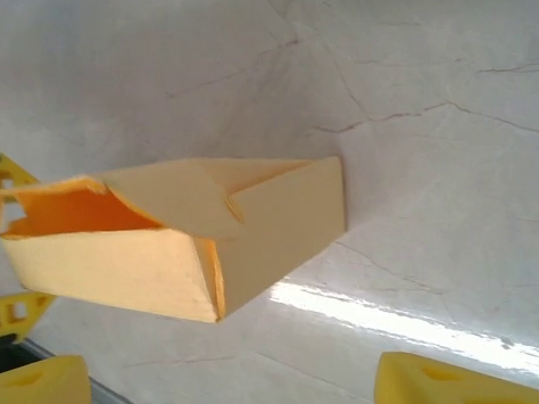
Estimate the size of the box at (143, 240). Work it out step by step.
Real size: about 17.1 cm
Edge pixels: (3, 242), (336, 239)
Size in the image = sqrt((336 - 3)^2 + (242 - 239)^2) = 333 px
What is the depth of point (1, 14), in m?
0.419
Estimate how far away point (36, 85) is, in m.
0.399
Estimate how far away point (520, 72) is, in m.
0.173
